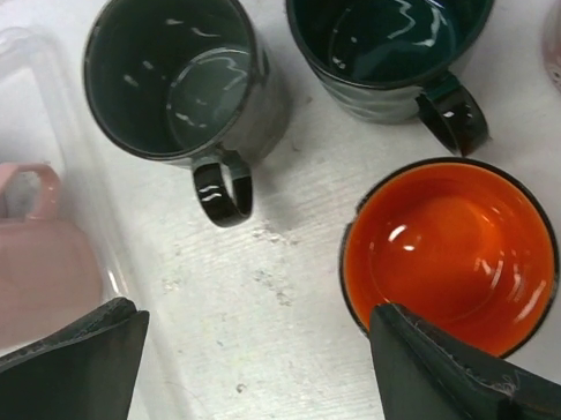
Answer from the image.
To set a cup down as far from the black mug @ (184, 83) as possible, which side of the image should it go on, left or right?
right
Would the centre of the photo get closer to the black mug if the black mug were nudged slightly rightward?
yes
